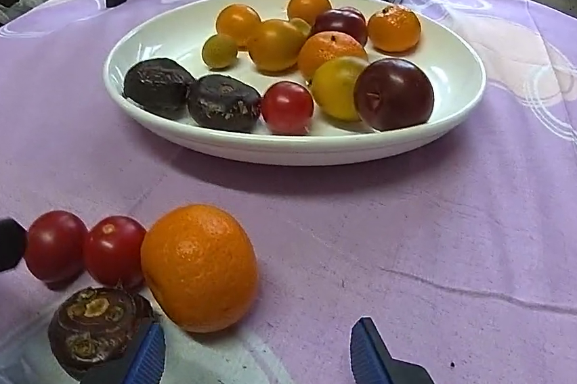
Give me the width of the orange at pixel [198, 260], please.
Approx. 3.9 cm.
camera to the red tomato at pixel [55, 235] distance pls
Approx. 16.5 cm.
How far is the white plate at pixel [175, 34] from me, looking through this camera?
Approx. 31.7 cm.
